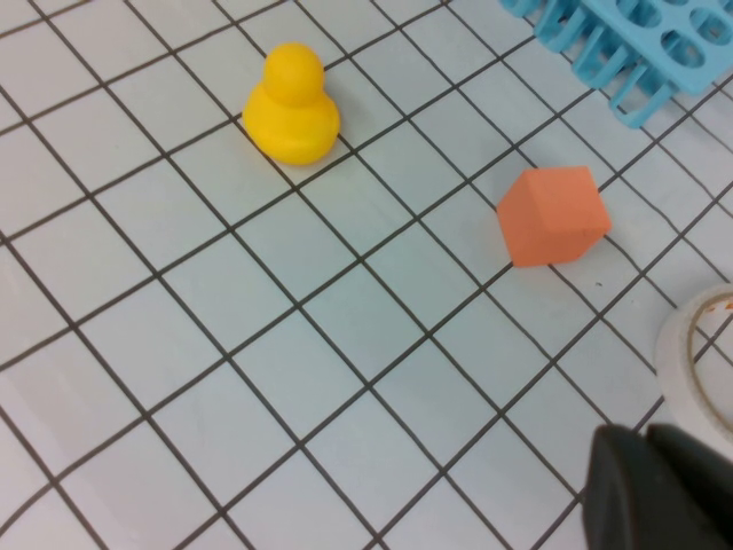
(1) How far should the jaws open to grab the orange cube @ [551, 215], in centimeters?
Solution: About 5.0cm
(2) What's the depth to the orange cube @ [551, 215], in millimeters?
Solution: About 331mm
